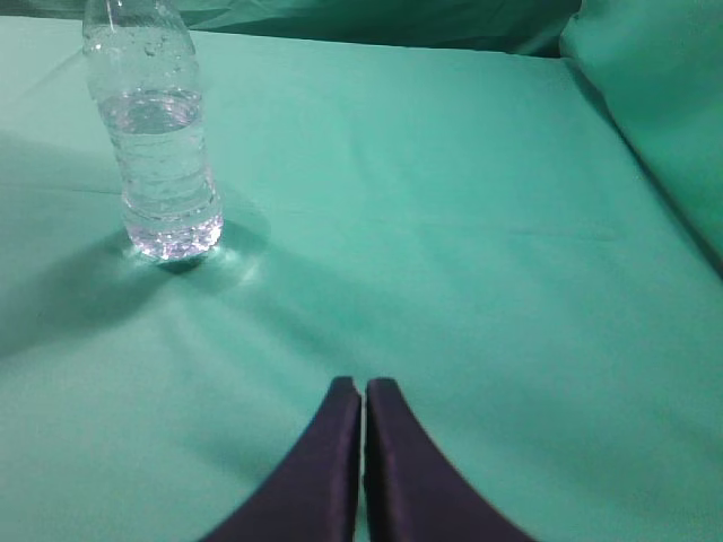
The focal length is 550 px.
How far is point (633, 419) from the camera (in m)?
0.278
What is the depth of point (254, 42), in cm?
67.4
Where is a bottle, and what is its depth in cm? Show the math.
Location: (144, 87)
Endpoints: (110, 133), (202, 118)
Size in pixels = √((202 - 110)² + (133 - 118)²) = 93 px
True size ≈ 4.8 cm
Distance from the camera = focal length × true size / size in pixels = 550 × 4.8 / 93 = 28.4 cm
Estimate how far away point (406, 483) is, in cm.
7.7
